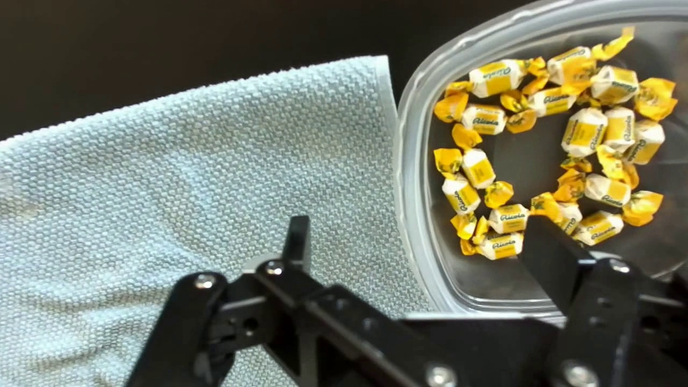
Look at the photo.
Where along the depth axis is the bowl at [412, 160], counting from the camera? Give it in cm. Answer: 23.3 centimetres
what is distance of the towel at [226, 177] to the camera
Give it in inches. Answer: 9.8 inches
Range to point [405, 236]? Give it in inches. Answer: 9.8 inches
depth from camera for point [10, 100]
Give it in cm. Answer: 24.0 centimetres
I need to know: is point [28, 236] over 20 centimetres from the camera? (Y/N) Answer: Y
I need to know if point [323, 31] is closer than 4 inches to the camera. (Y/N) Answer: N
